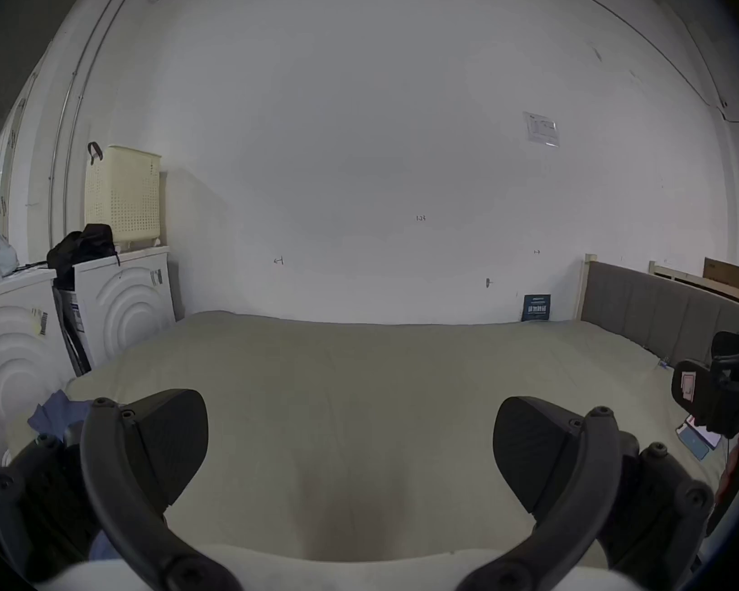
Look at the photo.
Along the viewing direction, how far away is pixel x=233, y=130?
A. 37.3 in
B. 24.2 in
A
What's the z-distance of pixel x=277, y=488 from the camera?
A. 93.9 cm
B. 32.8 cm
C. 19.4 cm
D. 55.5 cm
B
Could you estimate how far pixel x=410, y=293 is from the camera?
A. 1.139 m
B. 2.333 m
A
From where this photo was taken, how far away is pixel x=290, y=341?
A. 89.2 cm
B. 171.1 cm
A
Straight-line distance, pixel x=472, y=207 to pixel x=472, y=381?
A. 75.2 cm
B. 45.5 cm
A
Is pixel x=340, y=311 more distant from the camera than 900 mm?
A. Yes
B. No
A
